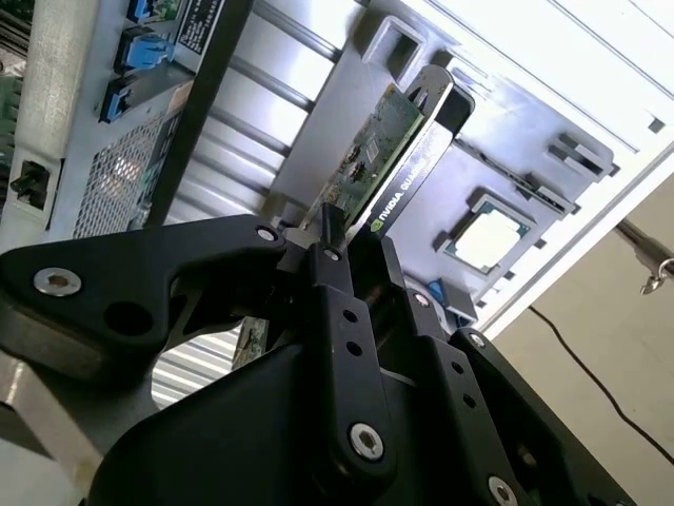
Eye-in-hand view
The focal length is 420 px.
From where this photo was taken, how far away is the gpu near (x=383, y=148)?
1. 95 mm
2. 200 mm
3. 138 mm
3. 138 mm

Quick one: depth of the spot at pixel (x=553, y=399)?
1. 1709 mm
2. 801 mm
1. 1709 mm

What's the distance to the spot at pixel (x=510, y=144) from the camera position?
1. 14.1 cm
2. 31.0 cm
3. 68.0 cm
2. 31.0 cm

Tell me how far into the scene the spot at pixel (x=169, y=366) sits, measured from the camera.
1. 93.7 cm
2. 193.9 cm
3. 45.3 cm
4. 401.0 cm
3. 45.3 cm

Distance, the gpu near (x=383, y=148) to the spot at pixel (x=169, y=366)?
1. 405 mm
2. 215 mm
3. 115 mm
1. 405 mm

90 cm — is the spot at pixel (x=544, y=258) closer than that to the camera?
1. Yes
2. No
1. Yes

